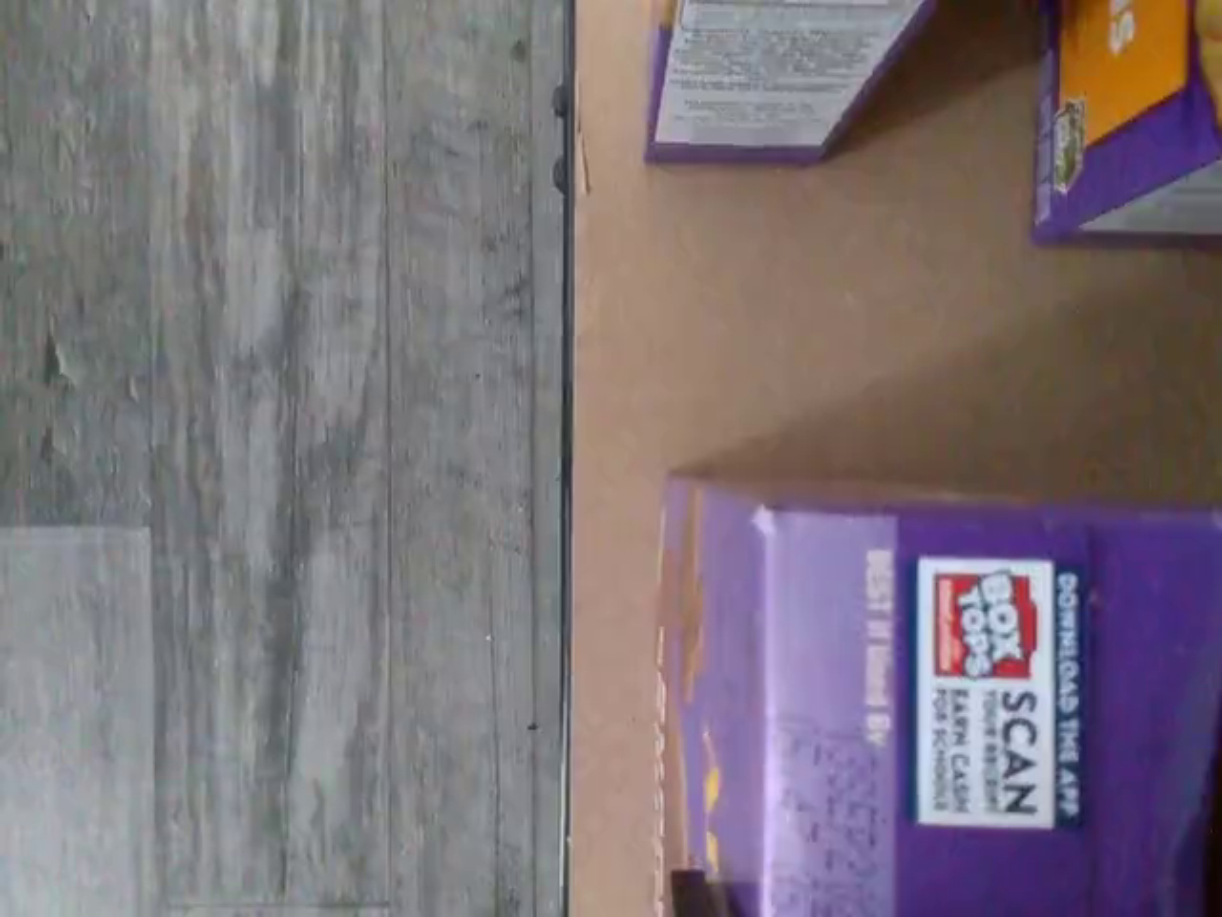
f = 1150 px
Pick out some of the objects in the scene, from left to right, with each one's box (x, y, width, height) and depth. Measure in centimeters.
purple cardboard box: [645, 0, 289, 164], 23.8 cm
purple cardboard box: [655, 480, 567, 437], 10.9 cm
purple cardboard box: [1035, 0, 187, 241], 25.2 cm

